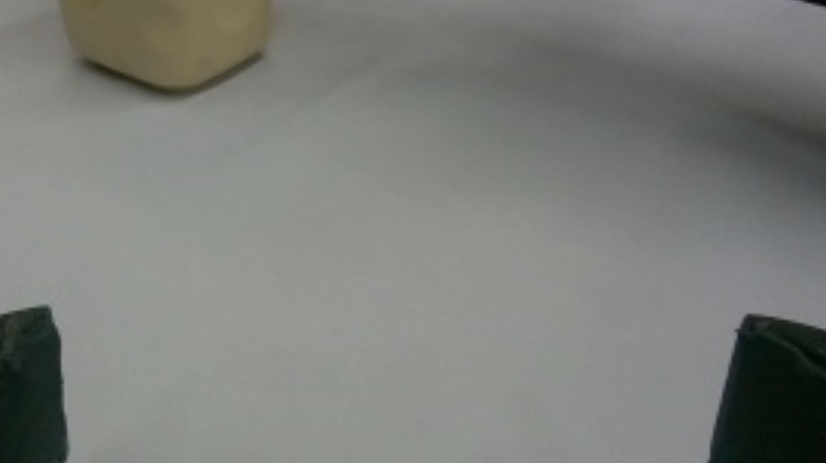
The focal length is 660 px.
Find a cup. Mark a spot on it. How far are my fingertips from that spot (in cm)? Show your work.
Where the fingertips would meet: pixel (382, 355), depth ≈ 11.4 cm
Cup: pixel (166, 4), depth ≈ 27.9 cm
Ahead = object depth - fingertip depth = 27.9 - 11.4 = 16.5 cm
Right of the fingertips ≈ -7.8 cm
Down from the fingertips ≈ -13.8 cm
Distance = √(ahead² + right² + down²) = √(16.5² + (-7.8)² + (-13.8)²) = 22.9 cm
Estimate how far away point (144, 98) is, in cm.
30.9
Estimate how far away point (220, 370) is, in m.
0.20
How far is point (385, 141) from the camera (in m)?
0.30
